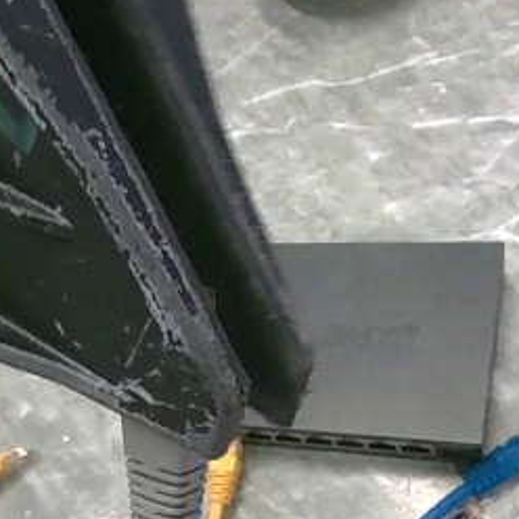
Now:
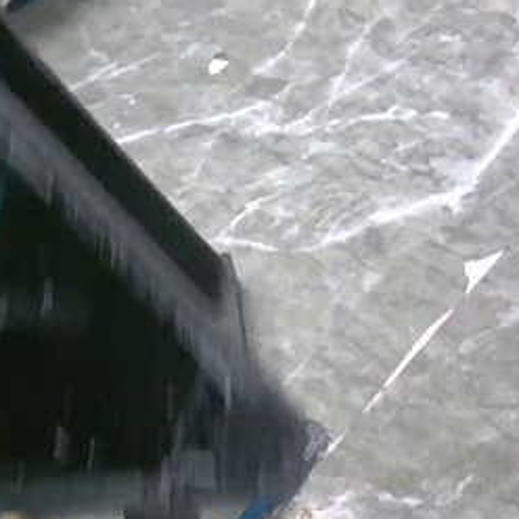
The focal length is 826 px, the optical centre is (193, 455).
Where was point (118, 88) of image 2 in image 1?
[432, 76]
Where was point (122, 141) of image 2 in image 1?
[422, 125]
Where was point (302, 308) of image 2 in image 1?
out of view
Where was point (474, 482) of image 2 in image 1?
out of view
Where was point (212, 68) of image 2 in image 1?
out of view
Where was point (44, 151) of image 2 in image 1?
moved
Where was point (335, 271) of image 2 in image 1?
out of view
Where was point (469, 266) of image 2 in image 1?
out of view
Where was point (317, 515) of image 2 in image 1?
out of view
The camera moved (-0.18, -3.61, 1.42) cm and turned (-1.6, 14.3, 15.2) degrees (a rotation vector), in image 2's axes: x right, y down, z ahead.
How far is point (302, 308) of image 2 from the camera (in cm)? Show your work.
In image 1: out of view, so can't triangulate
Depth by eye ~ 38.5 cm
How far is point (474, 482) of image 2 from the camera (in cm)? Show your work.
In image 1: out of view, so can't triangulate
Depth by eye ~ 35.0 cm
